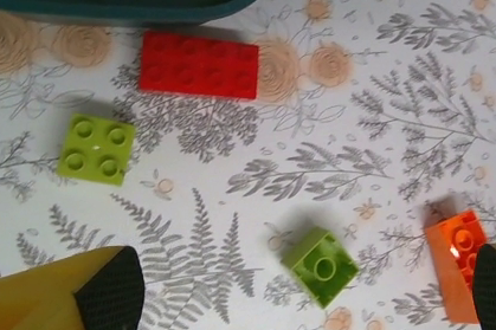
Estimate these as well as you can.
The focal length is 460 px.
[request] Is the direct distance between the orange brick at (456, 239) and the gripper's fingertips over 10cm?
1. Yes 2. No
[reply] 1
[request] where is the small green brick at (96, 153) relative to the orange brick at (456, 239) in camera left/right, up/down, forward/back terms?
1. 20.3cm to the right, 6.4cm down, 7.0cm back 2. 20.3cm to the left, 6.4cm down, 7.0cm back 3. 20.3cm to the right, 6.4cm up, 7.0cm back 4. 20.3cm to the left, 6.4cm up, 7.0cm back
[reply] 4
